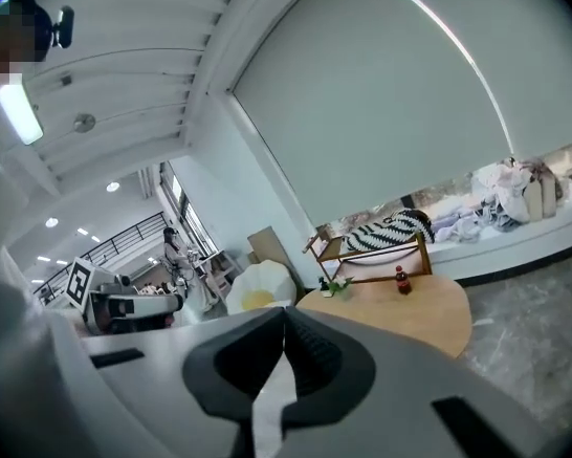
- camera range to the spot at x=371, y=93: 2.4 ft
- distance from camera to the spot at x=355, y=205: 3.9 ft
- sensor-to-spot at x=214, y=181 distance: 6.4 ft
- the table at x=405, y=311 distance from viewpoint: 1.7 ft
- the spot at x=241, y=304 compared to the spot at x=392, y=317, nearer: the spot at x=392, y=317
